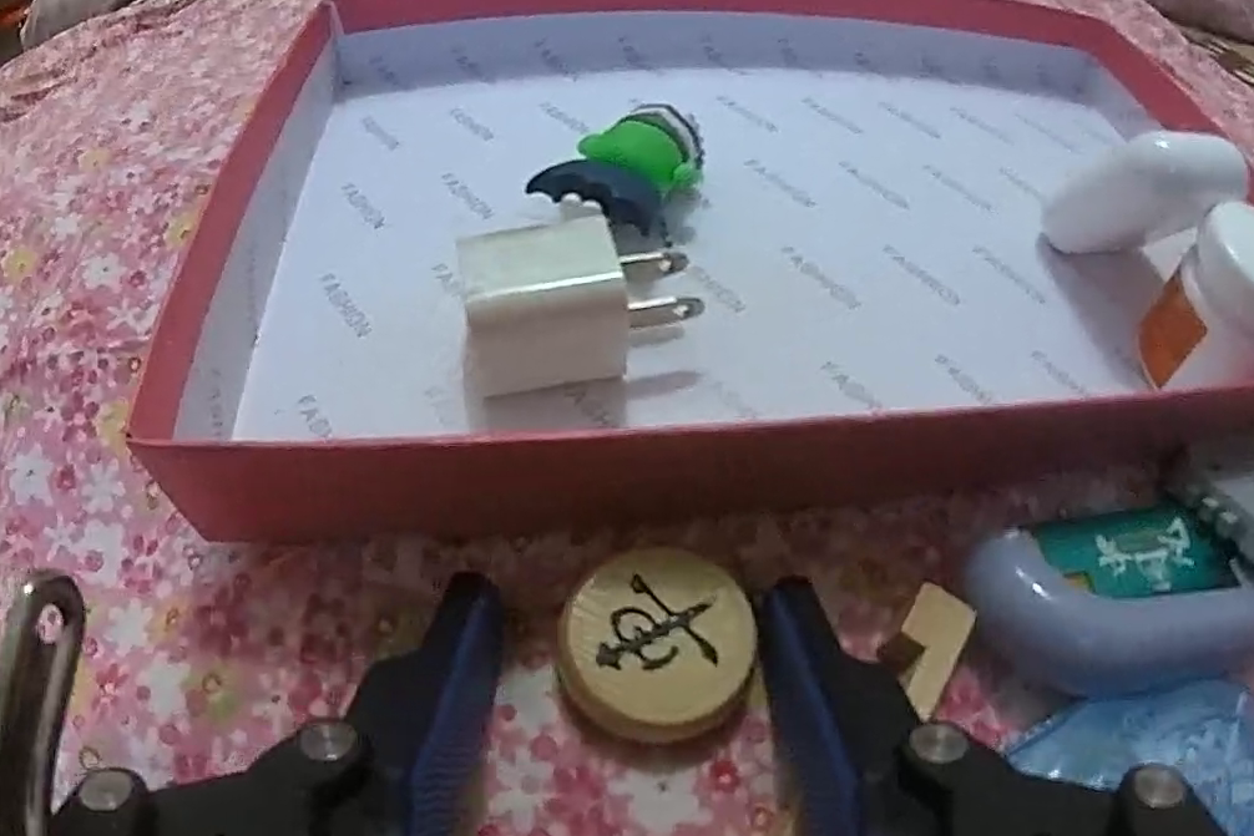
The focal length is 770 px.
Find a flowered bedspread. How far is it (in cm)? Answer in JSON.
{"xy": [31, 421], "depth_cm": 13.9}
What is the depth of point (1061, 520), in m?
0.126
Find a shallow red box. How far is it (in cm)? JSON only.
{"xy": [656, 479], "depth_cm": 11.8}
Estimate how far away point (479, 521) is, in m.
0.127
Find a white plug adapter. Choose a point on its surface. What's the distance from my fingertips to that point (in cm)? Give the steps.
Where the fingertips would meet: at (622, 600), depth ≈ 13.1 cm
White plug adapter: at (547, 317), depth ≈ 13.0 cm
Forward = object depth - fingertip depth = 13.0 - 13.1 = -0.1 cm
Right of the fingertips ≈ -1.3 cm
Down from the fingertips ≈ -4.9 cm
Distance = sqrt(forward^2 + right^2 + down^2) = sqrt((-0.1)^2 + (-1.3)^2 + (-4.9)^2) = 5.1 cm
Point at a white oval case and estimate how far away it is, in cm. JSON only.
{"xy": [1141, 191], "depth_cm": 13.9}
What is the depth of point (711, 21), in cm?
22.6
